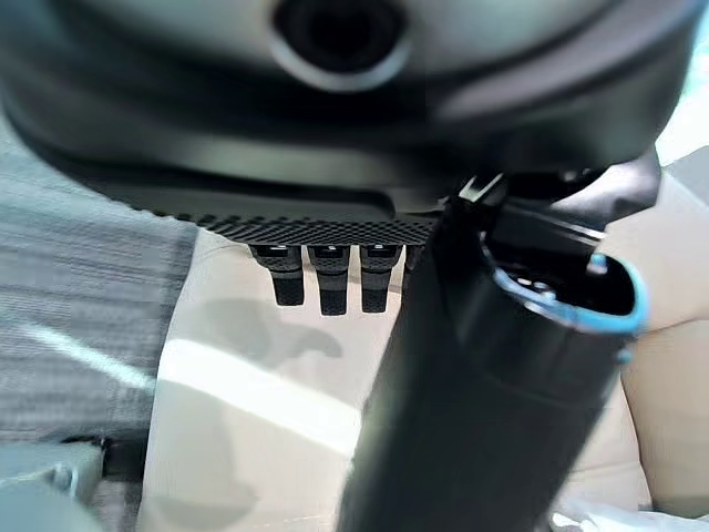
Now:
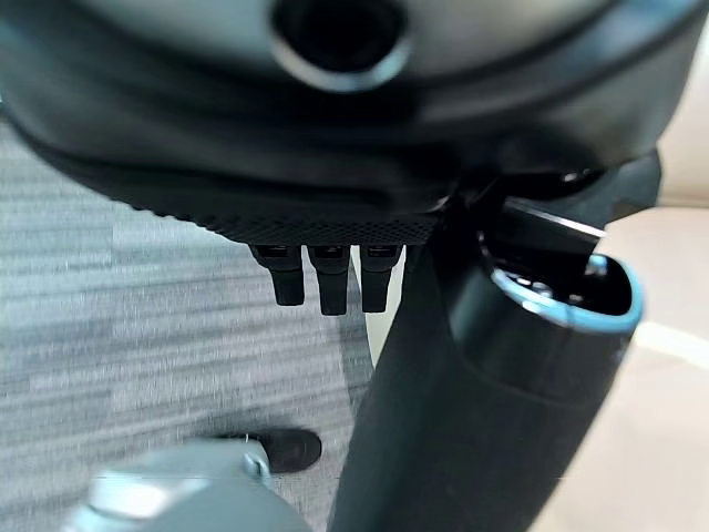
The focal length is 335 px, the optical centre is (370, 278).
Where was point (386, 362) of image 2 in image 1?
on the gripper
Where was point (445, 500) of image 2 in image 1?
on the gripper
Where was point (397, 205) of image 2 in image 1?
on the gripper
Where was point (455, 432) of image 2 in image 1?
on the gripper
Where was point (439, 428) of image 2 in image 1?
on the gripper
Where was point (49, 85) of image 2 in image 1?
on the gripper
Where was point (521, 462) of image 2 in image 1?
on the gripper
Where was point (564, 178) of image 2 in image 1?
on the gripper
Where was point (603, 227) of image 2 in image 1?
on the gripper
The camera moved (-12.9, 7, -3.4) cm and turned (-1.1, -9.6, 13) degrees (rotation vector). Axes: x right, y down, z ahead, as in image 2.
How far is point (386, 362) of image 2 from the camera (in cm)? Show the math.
Match in image 1: it moves with the camera, so can't triangulate
Estimated depth ≈ 7.5 cm
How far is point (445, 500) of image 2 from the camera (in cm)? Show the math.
Match in image 1: it moves with the camera, so can't triangulate
Estimated depth ≈ 6.5 cm
